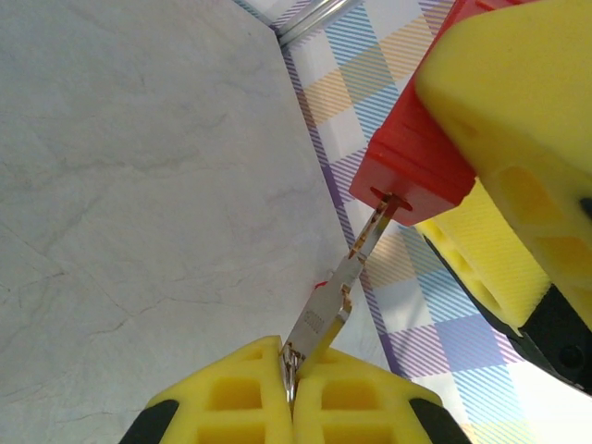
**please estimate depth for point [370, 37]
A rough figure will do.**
around 69 cm

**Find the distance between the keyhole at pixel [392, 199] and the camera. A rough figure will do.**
around 8 cm

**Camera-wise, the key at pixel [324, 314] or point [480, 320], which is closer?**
the key at pixel [324, 314]

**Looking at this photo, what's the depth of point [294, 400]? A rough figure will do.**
around 6 cm

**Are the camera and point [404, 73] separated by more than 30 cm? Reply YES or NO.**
YES

